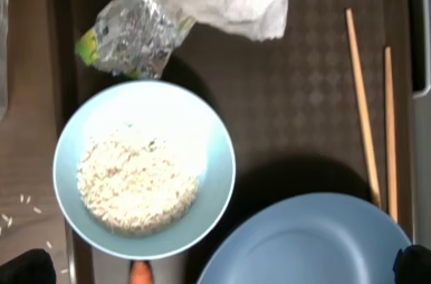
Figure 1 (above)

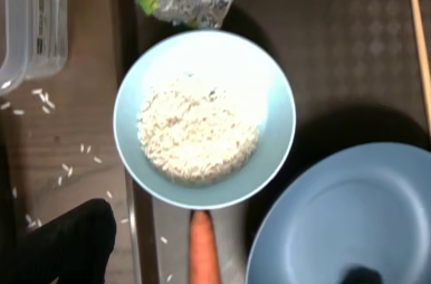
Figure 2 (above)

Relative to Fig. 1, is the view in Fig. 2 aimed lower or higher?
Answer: Lower
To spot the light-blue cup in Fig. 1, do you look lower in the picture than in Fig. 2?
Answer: Yes
